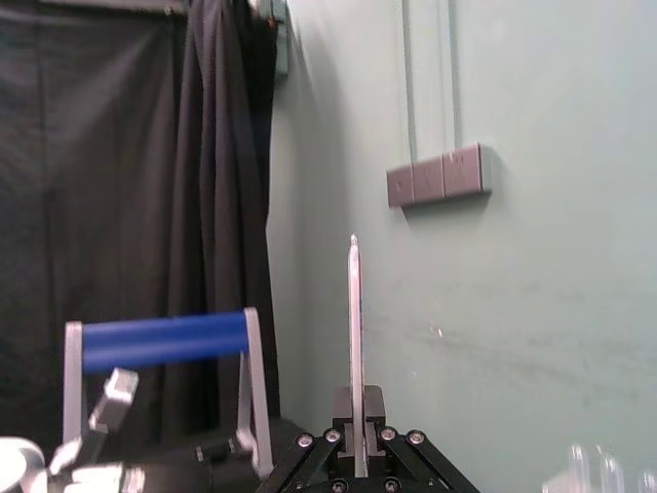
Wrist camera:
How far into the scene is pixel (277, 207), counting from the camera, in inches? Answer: 60.8 inches
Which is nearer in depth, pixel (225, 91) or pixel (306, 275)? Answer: pixel (225, 91)
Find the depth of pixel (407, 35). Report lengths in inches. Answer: 37.0 inches
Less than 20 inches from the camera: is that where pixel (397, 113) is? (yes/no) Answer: no
